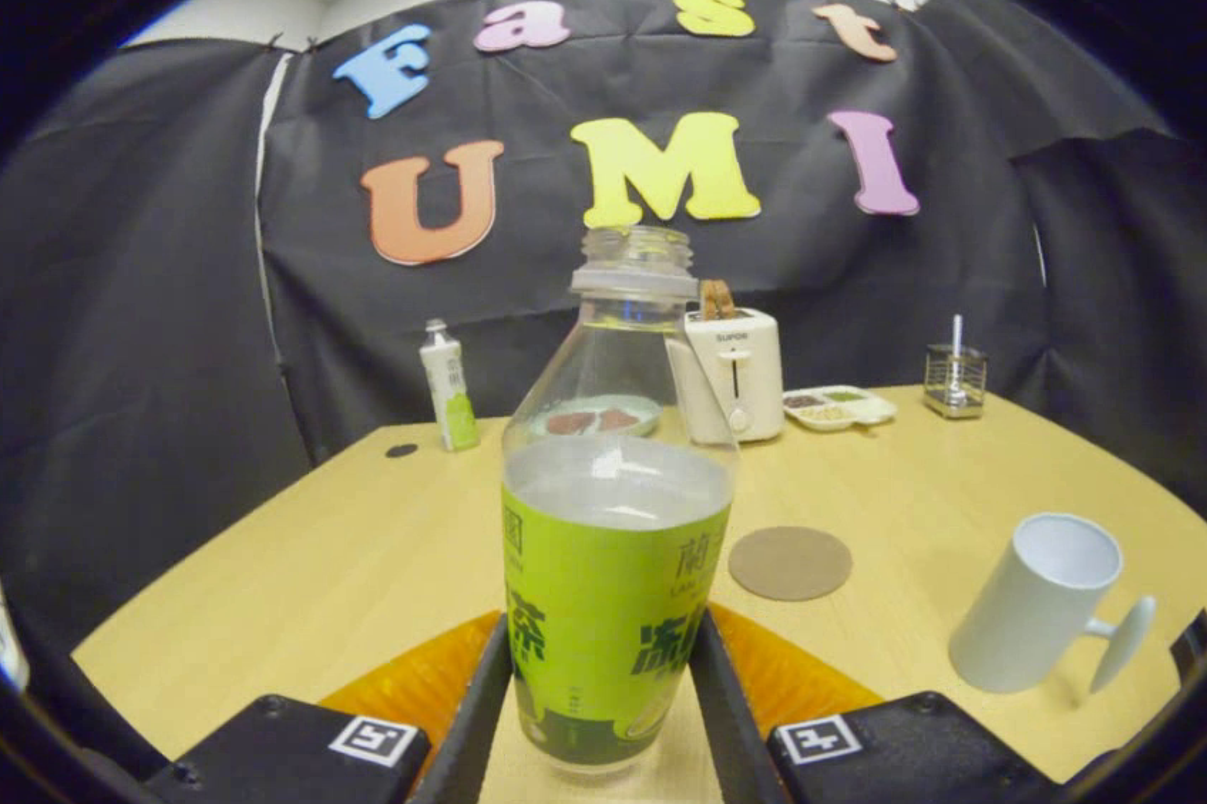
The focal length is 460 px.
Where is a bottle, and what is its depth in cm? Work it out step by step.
Location: (617, 443)
Edge pixels: (503, 500), (730, 500)
Apparent span = 730 − 503 = 227 px
True span ≈ 5.4 cm
Distance = focal length × true span / apparent span = 460 × 5.4 / 227 = 10.9 cm
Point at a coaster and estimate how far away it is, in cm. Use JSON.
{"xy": [787, 564], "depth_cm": 31.4}
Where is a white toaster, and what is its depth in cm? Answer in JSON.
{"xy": [730, 340], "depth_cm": 49.3}
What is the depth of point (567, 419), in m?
0.103
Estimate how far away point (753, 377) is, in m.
0.504
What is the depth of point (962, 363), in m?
0.511
